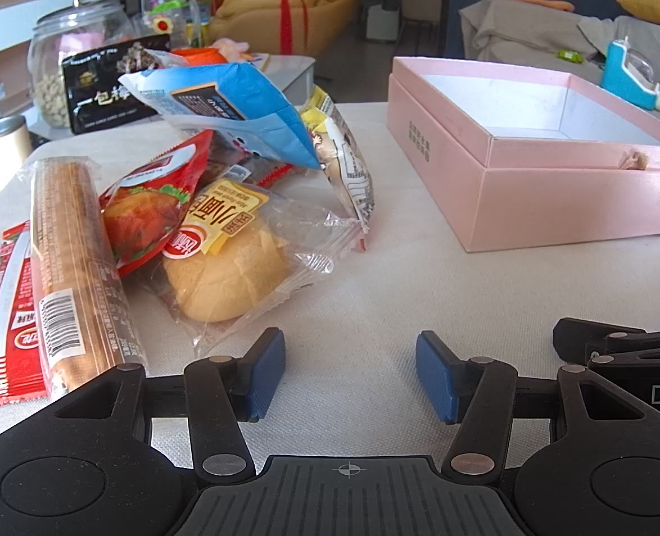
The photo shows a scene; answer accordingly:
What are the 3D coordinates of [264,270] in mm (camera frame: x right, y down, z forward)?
(-25, 1, 163)

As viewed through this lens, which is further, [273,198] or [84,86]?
[84,86]

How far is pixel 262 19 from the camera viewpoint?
1598mm

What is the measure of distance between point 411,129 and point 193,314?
0.684 ft

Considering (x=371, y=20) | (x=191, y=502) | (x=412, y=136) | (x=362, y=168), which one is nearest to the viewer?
(x=191, y=502)

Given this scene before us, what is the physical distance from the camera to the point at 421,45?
3172 mm

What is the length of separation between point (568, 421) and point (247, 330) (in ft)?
0.434

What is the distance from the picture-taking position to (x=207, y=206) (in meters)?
0.180

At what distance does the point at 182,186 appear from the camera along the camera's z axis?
212 millimetres

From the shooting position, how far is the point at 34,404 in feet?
0.440

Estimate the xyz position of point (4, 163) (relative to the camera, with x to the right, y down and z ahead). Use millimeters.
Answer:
(-374, -111, 364)

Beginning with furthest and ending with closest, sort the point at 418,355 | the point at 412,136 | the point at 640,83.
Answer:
the point at 640,83
the point at 412,136
the point at 418,355

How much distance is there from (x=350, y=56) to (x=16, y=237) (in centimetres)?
326.6

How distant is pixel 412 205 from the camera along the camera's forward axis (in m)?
0.254

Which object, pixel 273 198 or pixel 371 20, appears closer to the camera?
pixel 273 198

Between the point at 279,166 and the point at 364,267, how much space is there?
96mm

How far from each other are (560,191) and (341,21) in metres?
1.939

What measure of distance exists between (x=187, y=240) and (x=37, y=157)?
0.297 meters

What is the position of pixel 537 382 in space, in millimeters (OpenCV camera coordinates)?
(50, 29, 91)

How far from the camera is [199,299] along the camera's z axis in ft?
0.532

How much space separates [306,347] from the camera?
167 millimetres

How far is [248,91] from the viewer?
19.2 centimetres

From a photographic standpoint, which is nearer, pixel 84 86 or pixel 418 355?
pixel 418 355
